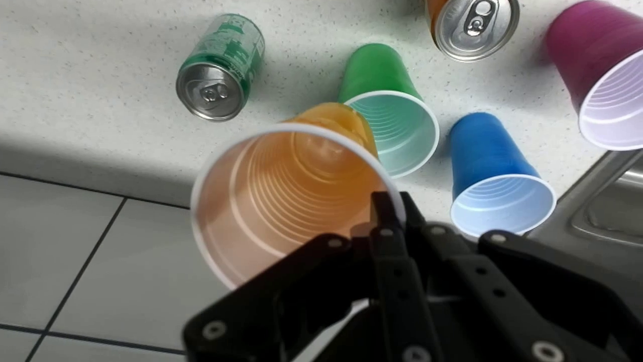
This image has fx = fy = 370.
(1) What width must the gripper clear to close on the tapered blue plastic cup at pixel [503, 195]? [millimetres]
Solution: Just about 84 millimetres.
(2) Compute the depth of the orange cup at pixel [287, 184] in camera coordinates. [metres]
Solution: Approximately 0.220 metres.
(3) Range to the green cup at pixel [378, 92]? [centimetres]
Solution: I'd estimate 27.0 centimetres.
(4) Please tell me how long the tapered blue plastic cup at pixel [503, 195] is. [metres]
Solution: That's around 0.128 metres.
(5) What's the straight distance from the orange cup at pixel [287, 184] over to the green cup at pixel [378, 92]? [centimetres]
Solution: Roughly 10.4 centimetres in a straight line.
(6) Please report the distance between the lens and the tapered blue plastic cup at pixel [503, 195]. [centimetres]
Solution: Its depth is about 37.9 centimetres.
